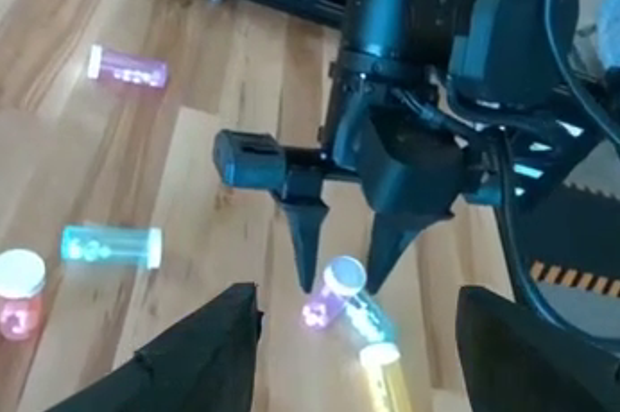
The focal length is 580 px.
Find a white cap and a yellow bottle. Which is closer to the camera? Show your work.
White cap: pixel (15, 276), depth: about 30.3 cm
Yellow bottle: pixel (377, 353), depth: about 41.2 cm
Comparison: 30.3 < 41.2
Answer: white cap
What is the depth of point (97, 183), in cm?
43.2
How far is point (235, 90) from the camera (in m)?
0.552
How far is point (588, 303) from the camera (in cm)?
193.2
